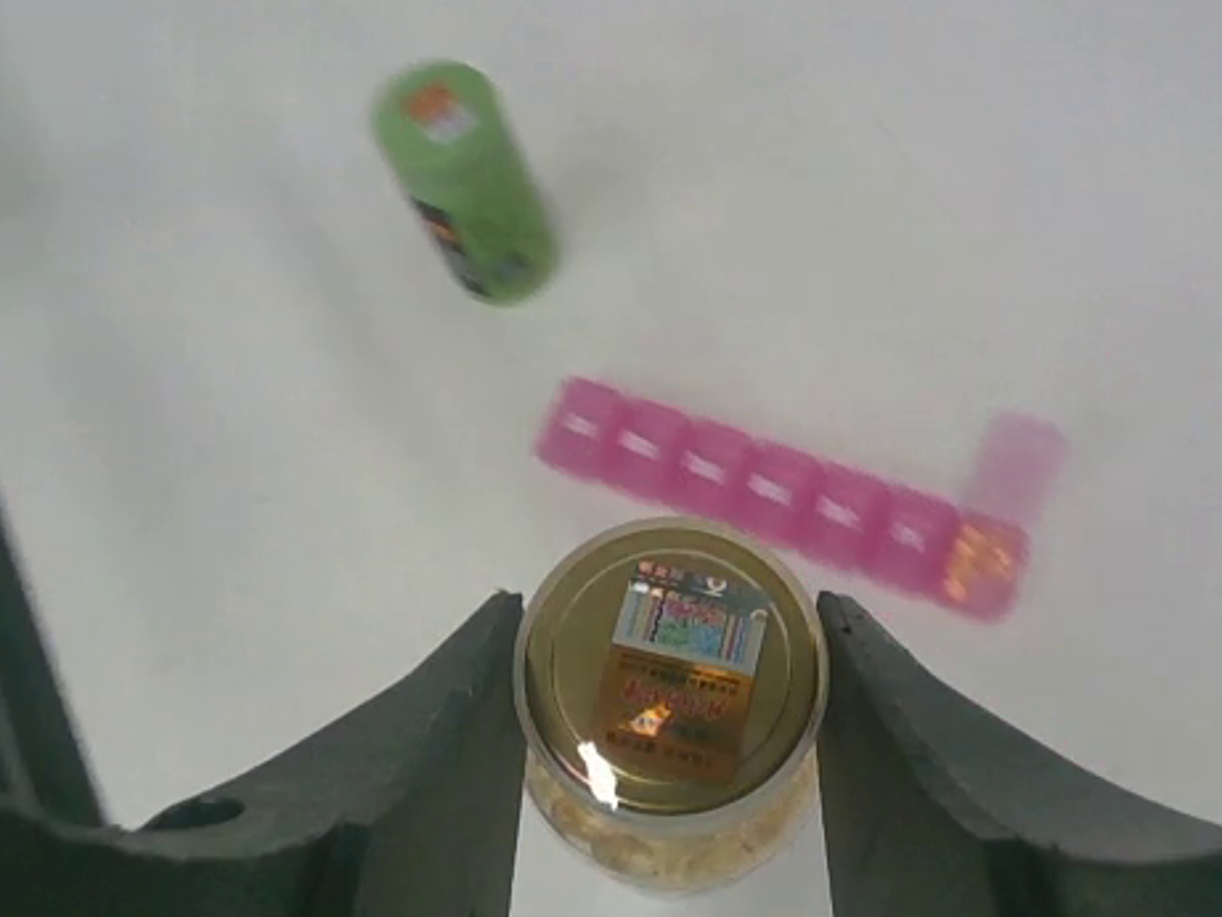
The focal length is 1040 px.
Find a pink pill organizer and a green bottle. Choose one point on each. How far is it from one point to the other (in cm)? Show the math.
Pink pill organizer: at (955, 552), depth ≈ 40.0 cm
Green bottle: at (444, 133), depth ≈ 38.1 cm
Offset in the image plane ≈ 24.9 cm
Depth offset = 40.0 - 38.1 = 1.9 cm
Straight-line distance = sqrt(offset in the image plane^2 + depth offset^2) = sqrt(24.9^2 + 1.9^2) = 25.0 cm
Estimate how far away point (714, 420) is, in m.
0.450
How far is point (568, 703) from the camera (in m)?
0.124
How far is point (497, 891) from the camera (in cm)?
11.6
